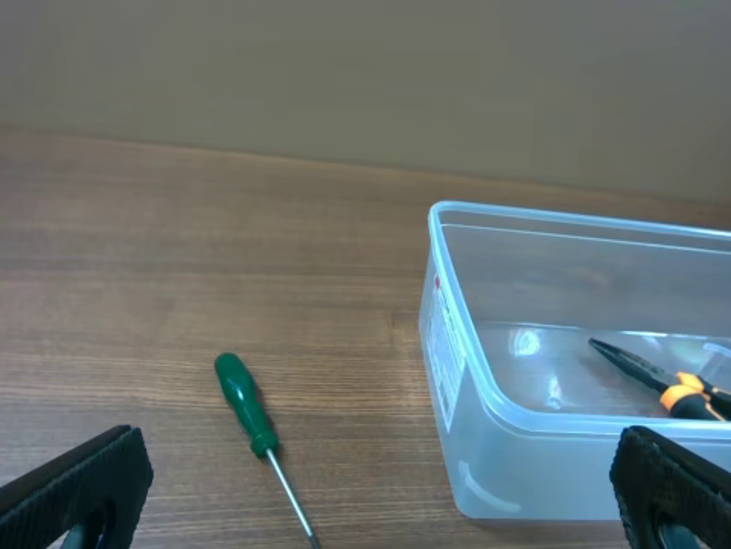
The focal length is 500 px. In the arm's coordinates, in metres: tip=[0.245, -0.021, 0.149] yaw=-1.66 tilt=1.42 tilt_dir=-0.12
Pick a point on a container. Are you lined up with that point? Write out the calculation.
Container: at (716, 302)
Spot straight below the gripper: below the image
Offset right in the image ≈ 0.295 m
Offset up in the image ≈ 0.259 m
Image right, in the arm's axes = (cos(yaw), sin(yaw)) = (cos(-1.66), sin(-1.66)) = (-0.089, -0.996)
Image up, in the arm's axes = (-sin(yaw), cos(yaw)) = (0.996, -0.089)
Move = offset right × image right + offset up × image up = 0.295 × (-0.089, -0.996) + 0.259 × (0.996, -0.089) = (0.232, -0.317) m
Goal = tip + move = (0.245, -0.021) + (0.232, -0.317) = (0.477, -0.338) m
Length of the move = √(0.232² + (-0.317)²) = 0.393 m
Lined up (within 0.02 m)? 0.393 ≥ 0.02, so no
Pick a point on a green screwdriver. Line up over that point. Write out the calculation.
Green screwdriver: at (239, 389)
Spot straight below the gripper: below the image
Offset right in the image ≈ -0.062 m
Offset up in the image ≈ 0.138 m
Image right, in the arm's axes = (cos(yaw), sin(yaw)) = (cos(-1.66), sin(-1.66)) = (-0.089, -0.996)
Image up, in the arm's axes = (-sin(yaw), cos(yaw)) = (0.996, -0.089)
Move = offset right × image right + offset up × image up = -0.062 × (-0.089, -0.996) + 0.138 × (0.996, -0.089) = (0.143, 0.049) m
Goal = tip + move = (0.245, -0.021) + (0.143, 0.049) = (0.388, 0.028) m
Length of the move = √(0.143² + 0.049²) = 0.151 m
Lined up to begin with (within 0.02 m)? 0.151 ≥ 0.02, so no
